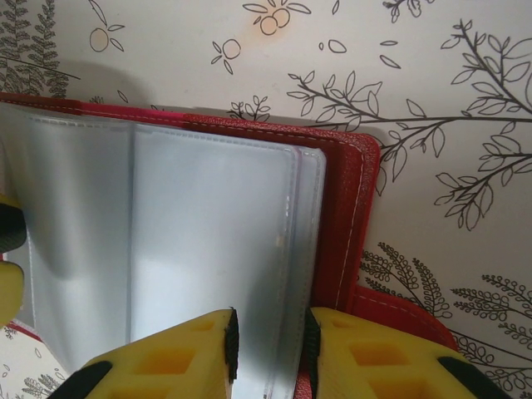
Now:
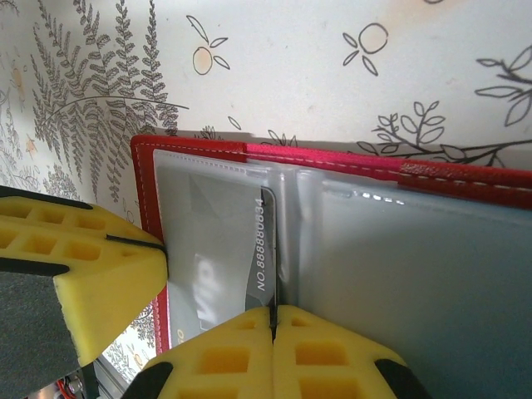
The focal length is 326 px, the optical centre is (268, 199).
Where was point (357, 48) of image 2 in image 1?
[221, 54]
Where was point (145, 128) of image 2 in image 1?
[29, 91]
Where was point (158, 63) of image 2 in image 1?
[52, 33]
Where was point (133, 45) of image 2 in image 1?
[26, 10]
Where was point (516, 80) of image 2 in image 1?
[306, 89]
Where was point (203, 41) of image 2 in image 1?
[101, 23]
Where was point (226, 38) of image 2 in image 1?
[123, 26]
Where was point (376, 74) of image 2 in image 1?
[231, 73]
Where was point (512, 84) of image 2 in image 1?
[304, 91]
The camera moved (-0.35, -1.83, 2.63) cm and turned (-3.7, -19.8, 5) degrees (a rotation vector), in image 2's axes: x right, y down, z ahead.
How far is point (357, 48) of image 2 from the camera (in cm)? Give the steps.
Match in image 1: (221, 54)
Lens distortion: small
With the camera's turn undone = (221, 54) rotated by (3.7, 19.8, -5) degrees = (321, 27)
Shift in x = 321 - 357 = -36 px
Pixels from centre = 321 - 268 = 53 px
Depth = (focal length * move right - pixels from centre * move ahead) / shift = (326 * (-0.35) - 53 * 2.63) / (-36) = (-114.1 - 139.39) / (-36) = -253.49 / (-36) = 7.0 cm
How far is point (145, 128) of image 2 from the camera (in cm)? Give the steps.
Match in image 1: (29, 91)
Lens distortion: small
With the camera's turn undone = (29, 91) rotated by (3.7, 19.8, -5) degrees = (161, 101)
Shift in y = 101 - 128 = -27 px
Pixels from centre = 101 - 199 = -98 px
Depth = (focal length * move down - pixels from centre * move ahead) / shift = (326 * (-1.83) - (-98) * 2.63) / (-27) = (-596.58 - (-257.74)) / (-27) = -338.84 / (-27) = 12.5 cm
